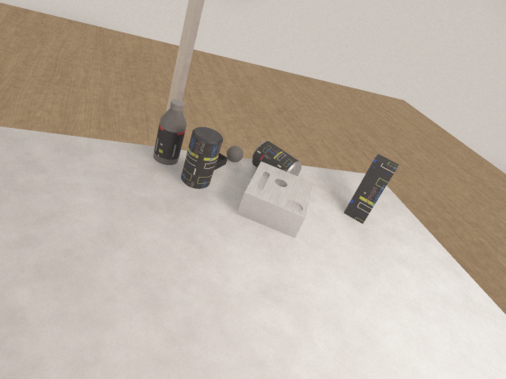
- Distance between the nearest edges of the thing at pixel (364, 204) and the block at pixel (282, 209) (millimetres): 105
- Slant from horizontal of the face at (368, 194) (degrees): 90
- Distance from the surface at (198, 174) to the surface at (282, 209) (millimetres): 194
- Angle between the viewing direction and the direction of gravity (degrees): 58
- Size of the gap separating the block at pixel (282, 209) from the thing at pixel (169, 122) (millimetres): 180
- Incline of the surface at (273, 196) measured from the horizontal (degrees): 0
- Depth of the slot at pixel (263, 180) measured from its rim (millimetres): 7
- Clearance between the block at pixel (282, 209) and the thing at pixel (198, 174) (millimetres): 84
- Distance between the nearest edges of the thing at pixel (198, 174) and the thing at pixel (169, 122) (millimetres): 39
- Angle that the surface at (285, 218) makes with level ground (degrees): 90
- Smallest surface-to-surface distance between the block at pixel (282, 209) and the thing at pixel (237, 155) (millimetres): 68
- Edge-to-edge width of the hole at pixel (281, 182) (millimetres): 30
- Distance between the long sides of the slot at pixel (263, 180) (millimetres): 15
